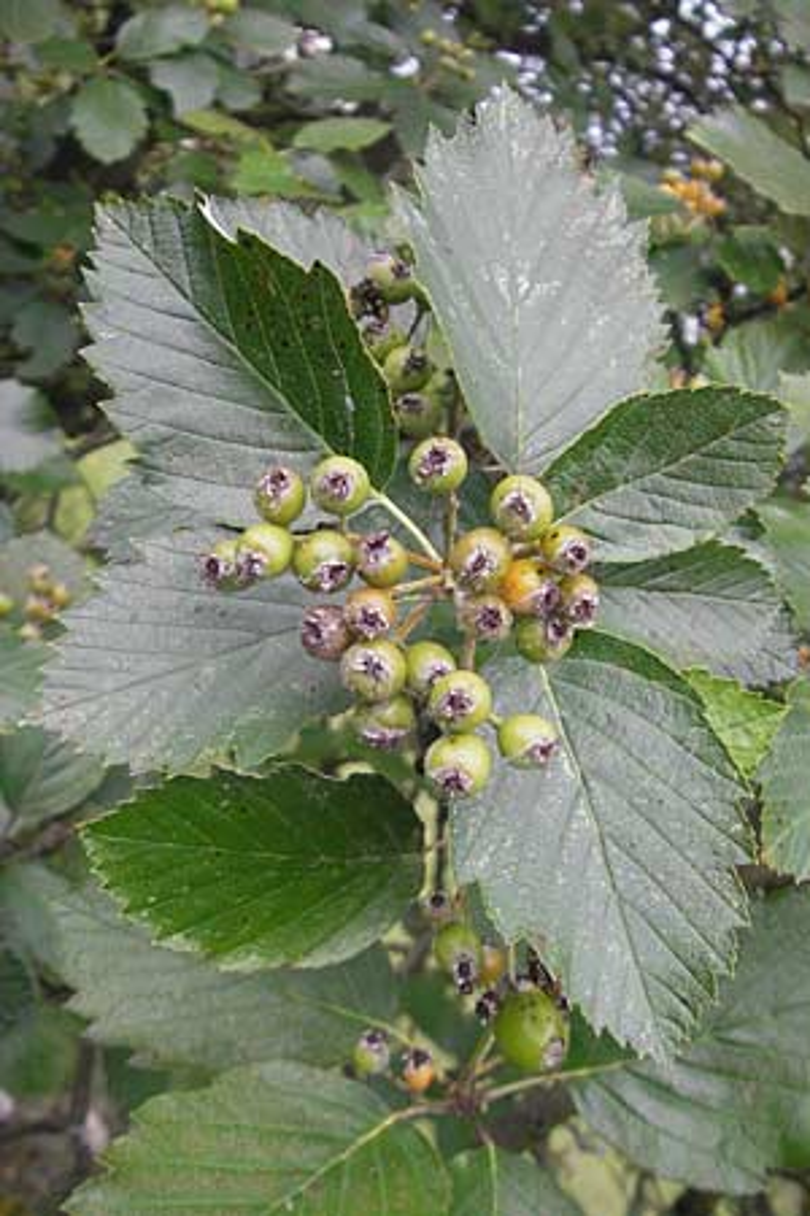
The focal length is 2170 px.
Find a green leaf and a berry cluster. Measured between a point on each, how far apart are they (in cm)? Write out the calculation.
Green leaf: pixel (616, 841), depth ~ 34.8 cm
Berry cluster: pixel (468, 574), depth ~ 33.7 cm
Gap in the image plane ~ 4.9 cm
Depth gap = 34.8 - 33.7 = 1.1 cm
Total distance = sqrt(gap in the image plane**2 + depth gap**2) = sqrt(4.9**2 + 1.1**2) = 5.0 cm
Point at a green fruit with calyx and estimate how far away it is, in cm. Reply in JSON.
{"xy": [533, 1030], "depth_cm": 40.1}
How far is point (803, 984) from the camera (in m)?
0.428
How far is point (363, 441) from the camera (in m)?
0.354
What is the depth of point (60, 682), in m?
0.352
